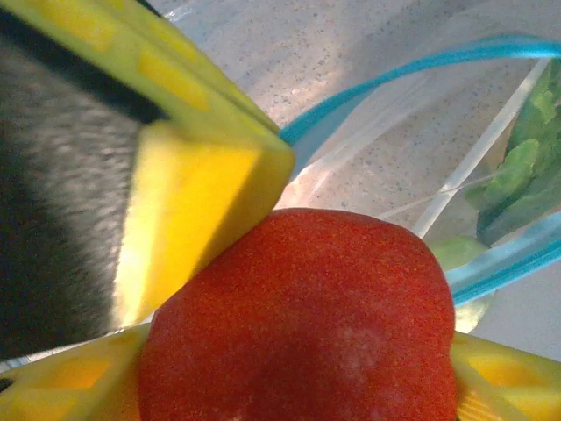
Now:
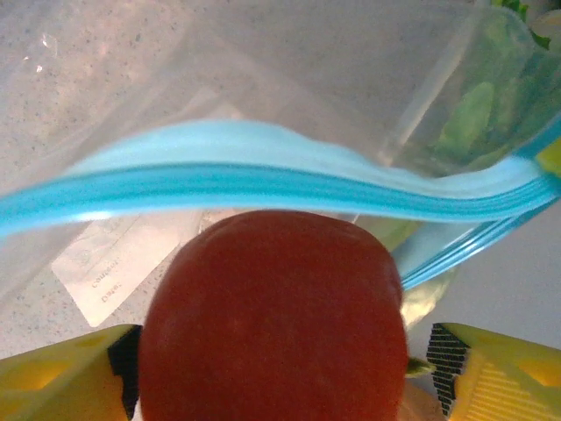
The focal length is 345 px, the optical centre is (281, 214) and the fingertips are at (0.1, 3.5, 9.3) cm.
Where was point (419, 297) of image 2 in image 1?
[465, 315]
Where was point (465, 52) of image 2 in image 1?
[514, 115]
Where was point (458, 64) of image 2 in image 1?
[507, 124]
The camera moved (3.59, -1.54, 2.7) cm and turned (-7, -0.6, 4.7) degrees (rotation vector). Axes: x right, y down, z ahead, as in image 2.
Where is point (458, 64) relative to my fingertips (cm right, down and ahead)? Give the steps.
Same point in image 1: (507, 124)
Lens distortion: small
Corrected for the turn = (507, 124) rotated by (7, 0.6, -4.7) degrees = (512, 57)
Shift in x = 512 − 458 = 54 px
Pixels from centre = 512 − 281 = 231 px
Depth = (focal length × move right − pixels from centre × move ahead) ÷ shift = (345 × 3.59 − 231 × 2.7) ÷ 54 = (1238.55 − 623.7) ÷ 54 = 614.85 ÷ 54 = 11.4 cm
Right of the camera = (x − centre x) × depth ÷ focal length = (458 − 281) × 11.4 ÷ 345 = 5.8 cm
Down from the camera = (y − centre y) × depth ÷ focal length = (64 − 214) × 11.4 ÷ 345 = -5.0 cm
Offset = (right, down, depth) − fingertips = (5.8, -5.0, 11.4) − (0.1, 3.5, 9.3) = (5.7, -8.5, 2.1) cm
Between the fingers? no
